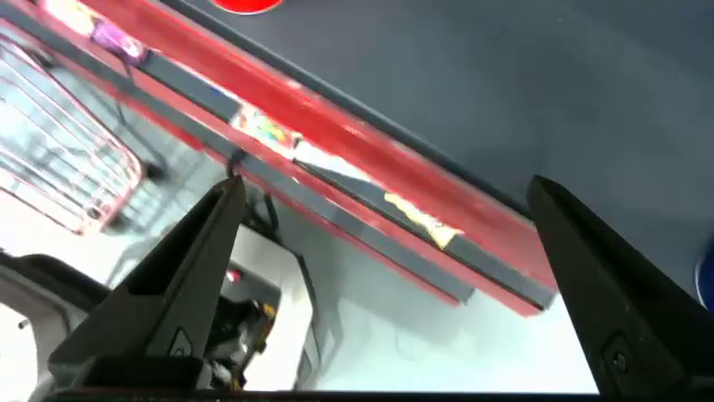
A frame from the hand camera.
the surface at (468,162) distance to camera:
214 millimetres
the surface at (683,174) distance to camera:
218 millimetres
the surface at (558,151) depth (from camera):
217 millimetres
